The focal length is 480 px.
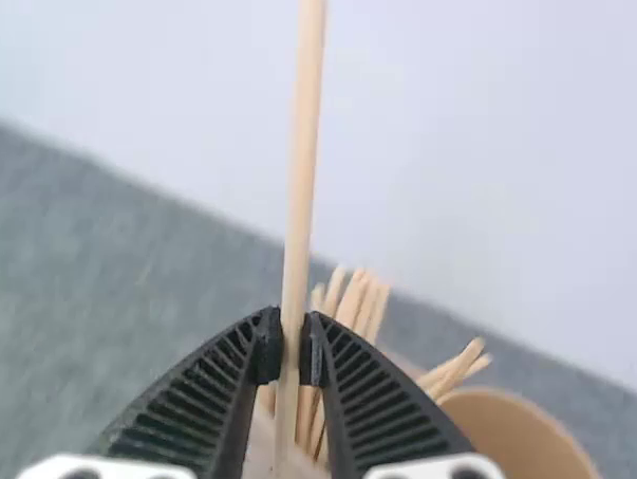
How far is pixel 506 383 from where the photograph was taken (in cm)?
42.9

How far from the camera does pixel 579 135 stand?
0.374 metres

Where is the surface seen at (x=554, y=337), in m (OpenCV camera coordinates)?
(0.229, 0.095, 0.472)

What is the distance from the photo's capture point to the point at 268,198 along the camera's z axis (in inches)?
18.82

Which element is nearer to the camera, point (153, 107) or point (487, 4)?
point (487, 4)

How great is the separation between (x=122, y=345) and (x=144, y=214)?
0.151 meters

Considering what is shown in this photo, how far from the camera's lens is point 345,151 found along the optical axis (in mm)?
429

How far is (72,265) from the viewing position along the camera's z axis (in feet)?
1.354

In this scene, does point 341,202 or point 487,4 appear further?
point 341,202

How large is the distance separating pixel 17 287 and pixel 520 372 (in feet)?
1.432

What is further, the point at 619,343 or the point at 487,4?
the point at 619,343

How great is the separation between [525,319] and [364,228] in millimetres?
178

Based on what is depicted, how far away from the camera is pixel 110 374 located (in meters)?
0.351

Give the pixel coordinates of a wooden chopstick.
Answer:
[303, 160]

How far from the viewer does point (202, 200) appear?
0.505 meters

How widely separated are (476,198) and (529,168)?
4.8 cm

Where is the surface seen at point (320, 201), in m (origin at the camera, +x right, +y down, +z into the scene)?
(0.002, -0.037, 0.465)

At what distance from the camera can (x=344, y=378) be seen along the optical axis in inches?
4.03
